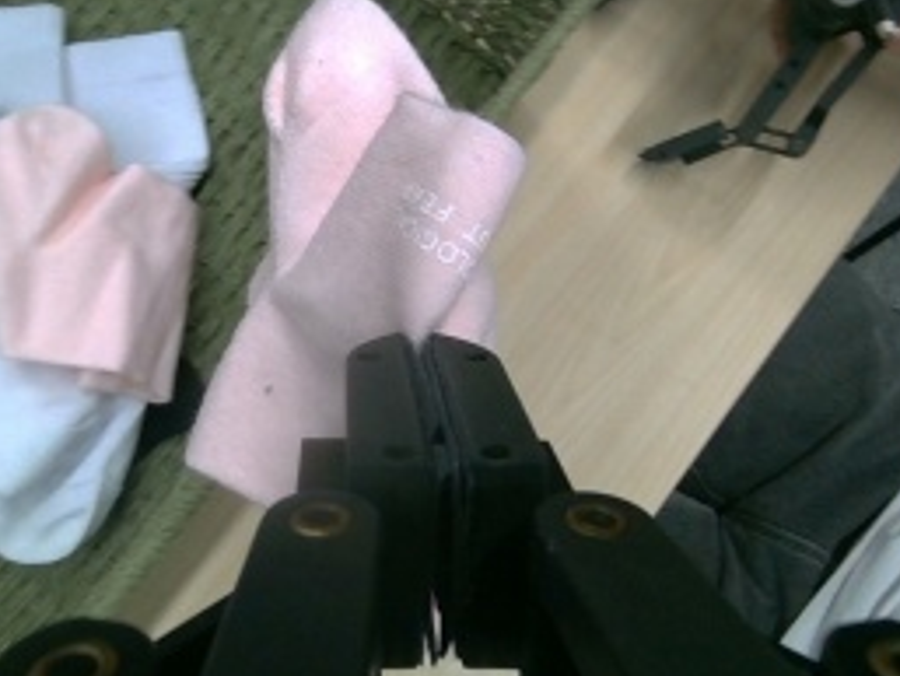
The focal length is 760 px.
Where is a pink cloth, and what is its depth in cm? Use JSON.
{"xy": [82, 229], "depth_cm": 26.5}
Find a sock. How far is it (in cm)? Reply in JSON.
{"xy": [386, 267], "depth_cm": 13.4}
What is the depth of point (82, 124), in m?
0.273
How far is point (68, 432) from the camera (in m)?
0.275
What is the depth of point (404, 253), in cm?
13.1
